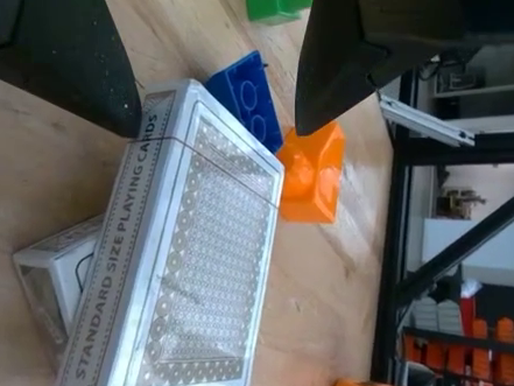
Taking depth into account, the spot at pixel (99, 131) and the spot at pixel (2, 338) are 0.055 metres apart.
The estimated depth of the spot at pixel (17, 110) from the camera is 0.086 metres.
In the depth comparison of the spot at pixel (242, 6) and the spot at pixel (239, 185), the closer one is the spot at pixel (239, 185).
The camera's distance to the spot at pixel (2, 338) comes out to 0.083 metres.
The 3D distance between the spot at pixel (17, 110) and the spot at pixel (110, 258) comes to 0.040 metres.
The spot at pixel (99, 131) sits 0.104 metres from the camera.
